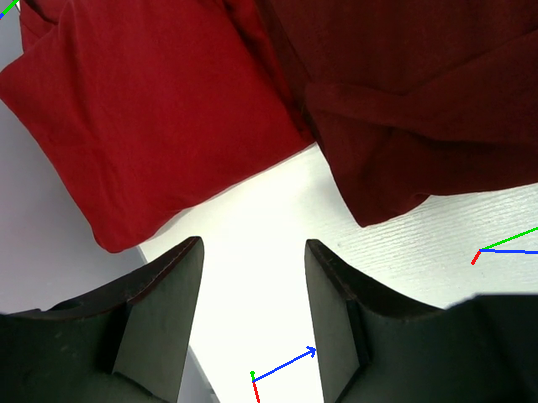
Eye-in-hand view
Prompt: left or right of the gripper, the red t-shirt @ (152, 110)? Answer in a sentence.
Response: The red t-shirt @ (152, 110) is positioned to the gripper's left.

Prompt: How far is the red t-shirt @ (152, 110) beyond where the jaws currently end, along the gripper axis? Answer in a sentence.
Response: The red t-shirt @ (152, 110) lies ahead of the gripper tips, along the gripper axis, by 133 millimeters.

